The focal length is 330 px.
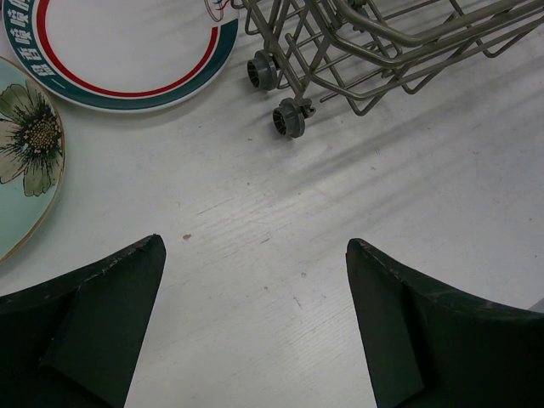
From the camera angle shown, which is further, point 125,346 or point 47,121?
point 47,121

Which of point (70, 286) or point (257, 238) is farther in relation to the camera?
point (257, 238)

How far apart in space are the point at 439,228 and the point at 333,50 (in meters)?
0.210

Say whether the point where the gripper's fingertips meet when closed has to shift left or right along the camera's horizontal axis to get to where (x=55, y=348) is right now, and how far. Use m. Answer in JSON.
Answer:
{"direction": "left", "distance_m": 0.043}

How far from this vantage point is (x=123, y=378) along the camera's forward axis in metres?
0.111

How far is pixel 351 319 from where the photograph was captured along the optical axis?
0.290 m

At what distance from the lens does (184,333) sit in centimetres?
26.6

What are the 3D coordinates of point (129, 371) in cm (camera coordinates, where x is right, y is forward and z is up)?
(-4.8, 11.6, -5.8)

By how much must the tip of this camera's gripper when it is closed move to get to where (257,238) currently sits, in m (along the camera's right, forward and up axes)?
(-0.001, 0.143, -0.010)

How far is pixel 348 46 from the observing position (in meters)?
0.196

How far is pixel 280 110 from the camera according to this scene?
29.2cm

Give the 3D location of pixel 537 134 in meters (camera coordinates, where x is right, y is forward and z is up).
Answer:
(0.304, 0.369, 0.081)

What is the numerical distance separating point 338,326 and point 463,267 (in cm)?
13.9

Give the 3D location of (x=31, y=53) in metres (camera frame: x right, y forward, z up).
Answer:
(-0.198, 0.280, 0.131)

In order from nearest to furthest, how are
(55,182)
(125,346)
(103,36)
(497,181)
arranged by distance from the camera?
(125,346)
(55,182)
(103,36)
(497,181)

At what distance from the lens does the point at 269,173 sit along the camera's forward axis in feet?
1.011

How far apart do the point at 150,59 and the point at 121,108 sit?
0.061 meters

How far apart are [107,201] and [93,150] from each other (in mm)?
47

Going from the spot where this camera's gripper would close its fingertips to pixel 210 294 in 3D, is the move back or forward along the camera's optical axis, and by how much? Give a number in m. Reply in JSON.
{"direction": "forward", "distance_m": 0.127}

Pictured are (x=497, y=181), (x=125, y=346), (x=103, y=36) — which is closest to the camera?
(x=125, y=346)

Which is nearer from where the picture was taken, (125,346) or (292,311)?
(125,346)

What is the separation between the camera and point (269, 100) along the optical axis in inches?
12.77

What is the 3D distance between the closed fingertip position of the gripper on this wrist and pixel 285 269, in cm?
14.8

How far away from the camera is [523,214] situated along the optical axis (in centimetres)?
34.3

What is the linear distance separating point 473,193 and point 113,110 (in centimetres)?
35.2

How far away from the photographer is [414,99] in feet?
1.156

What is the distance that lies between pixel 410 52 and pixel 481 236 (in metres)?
0.219
